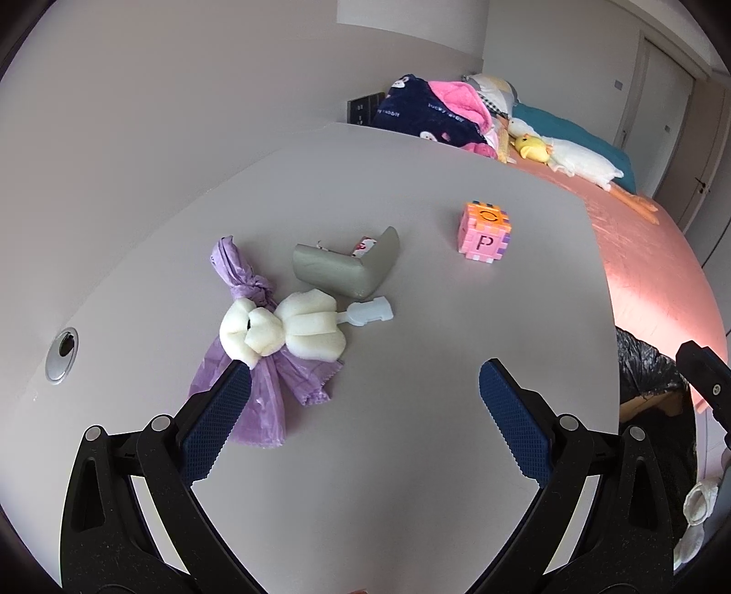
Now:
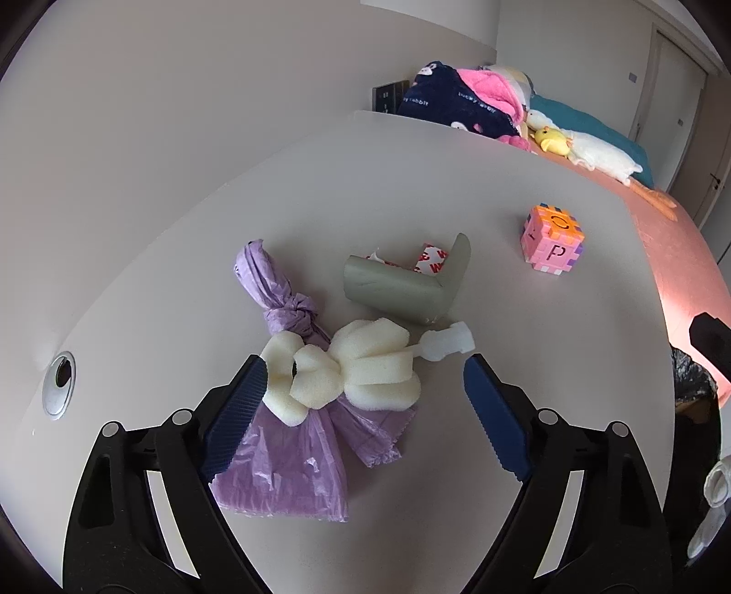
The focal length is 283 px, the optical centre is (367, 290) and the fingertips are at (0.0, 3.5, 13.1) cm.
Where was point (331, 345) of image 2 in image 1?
[277, 309]
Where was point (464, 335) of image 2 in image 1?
[384, 306]
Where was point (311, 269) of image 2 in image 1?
[272, 259]
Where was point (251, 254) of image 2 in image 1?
[222, 246]
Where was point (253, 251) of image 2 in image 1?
[225, 244]
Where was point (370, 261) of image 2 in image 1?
[313, 248]
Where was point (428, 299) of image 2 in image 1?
[354, 276]
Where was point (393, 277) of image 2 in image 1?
[328, 259]
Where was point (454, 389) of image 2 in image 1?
[376, 350]
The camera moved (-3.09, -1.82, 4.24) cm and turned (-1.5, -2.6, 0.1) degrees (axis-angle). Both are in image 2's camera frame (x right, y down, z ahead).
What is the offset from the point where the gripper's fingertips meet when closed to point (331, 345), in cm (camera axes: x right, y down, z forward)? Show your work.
Same point in image 1: (277, 309)
Lens distortion: small
With the camera's turn undone = (277, 309) rotated by (1.5, 2.6, -0.1) degrees = (291, 302)
Shift in y = 302 - 345 = -43 px
Pixels from centre = 302 - 290 = 12 px
Depth = (focal length × move down - pixels from centre × move ahead) / shift = (283 × (-1.82) - 12 × 4.24) / (-43) = (-515.06 - 50.88) / (-43) = -565.94 / (-43) = 13.2 cm
Right of the camera = (x - centre x) × depth / focal length = (331 - 367) × 13.2 / 283 = -1.7 cm
Down from the camera = (y - centre y) × depth / focal length = (345 - 290) × 13.2 / 283 = 2.6 cm
From the fingertips = (right, down, depth) - fingertips = (-1.7, 2.6, 13.2) - (0.0, 3.5, 13.1) = (-1.7, -0.9, 0.1) cm
Between the fingers? yes
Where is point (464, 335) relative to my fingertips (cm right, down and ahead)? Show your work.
Same point in image 1: (384, 306)
Lens distortion: small
With the camera's turn undone = (384, 306) rotated by (1.5, 2.6, -0.1) degrees = (397, 299)
Shift in x = 397 - 464 = -67 px
Pixels from centre = 397 - 367 = 30 px
Depth = (focal length × move right - pixels from centre × move ahead) / shift = (283 × (-3.09) - 30 × 4.24) / (-67) = (-874.47 - 127.2) / (-67) = -1001.67 / (-67) = 15.0 cm
Right of the camera ≈ 5.4 cm
Down from the camera ≈ 2.5 cm
From the fingertips = (right, down, depth) - fingertips = (5.4, 2.5, 15.0) - (0.0, 3.5, 13.1) = (5.4, -1.0, 1.9) cm
Between the fingers? no
